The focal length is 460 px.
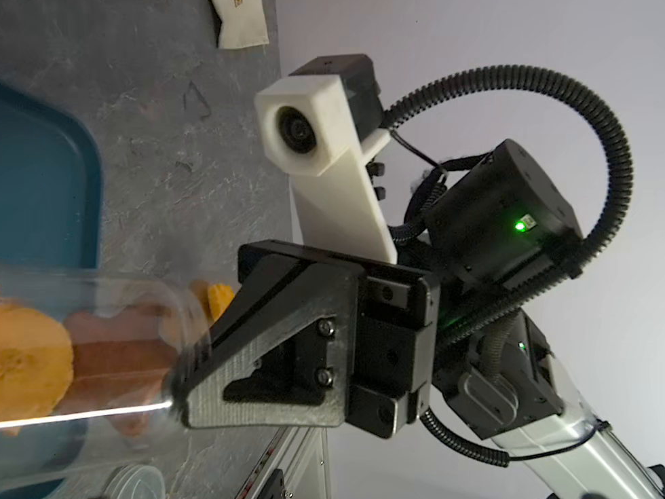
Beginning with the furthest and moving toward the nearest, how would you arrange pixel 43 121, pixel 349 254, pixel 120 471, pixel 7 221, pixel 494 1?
1. pixel 494 1
2. pixel 120 471
3. pixel 43 121
4. pixel 7 221
5. pixel 349 254

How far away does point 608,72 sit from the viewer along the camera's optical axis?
613mm

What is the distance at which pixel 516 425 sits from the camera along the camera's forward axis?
26.4cm

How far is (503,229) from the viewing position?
212 mm

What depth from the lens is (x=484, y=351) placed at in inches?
9.64

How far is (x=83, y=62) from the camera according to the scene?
31.2cm

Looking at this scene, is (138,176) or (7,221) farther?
(138,176)

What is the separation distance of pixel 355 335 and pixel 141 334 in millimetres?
79

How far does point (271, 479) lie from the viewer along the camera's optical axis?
0.593 metres

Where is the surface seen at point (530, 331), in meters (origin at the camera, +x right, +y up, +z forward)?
(0.116, -0.045, 0.265)

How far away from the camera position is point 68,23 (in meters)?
0.302

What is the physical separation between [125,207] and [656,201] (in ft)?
2.176

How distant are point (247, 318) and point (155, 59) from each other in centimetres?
30.4

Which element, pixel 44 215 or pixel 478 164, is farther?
pixel 44 215

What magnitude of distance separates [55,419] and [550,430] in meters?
0.262

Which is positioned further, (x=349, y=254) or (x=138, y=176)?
(x=138, y=176)

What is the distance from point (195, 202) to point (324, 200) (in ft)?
0.953

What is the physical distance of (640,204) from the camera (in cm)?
63.3

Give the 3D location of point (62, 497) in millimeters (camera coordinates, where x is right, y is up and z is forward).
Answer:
(-174, -150, 290)

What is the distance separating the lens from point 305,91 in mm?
158

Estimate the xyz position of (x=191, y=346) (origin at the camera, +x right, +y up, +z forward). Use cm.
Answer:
(-4.6, -3.0, 15.0)

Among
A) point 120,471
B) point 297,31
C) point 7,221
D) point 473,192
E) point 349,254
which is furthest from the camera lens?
point 297,31

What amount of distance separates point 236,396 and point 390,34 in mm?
627
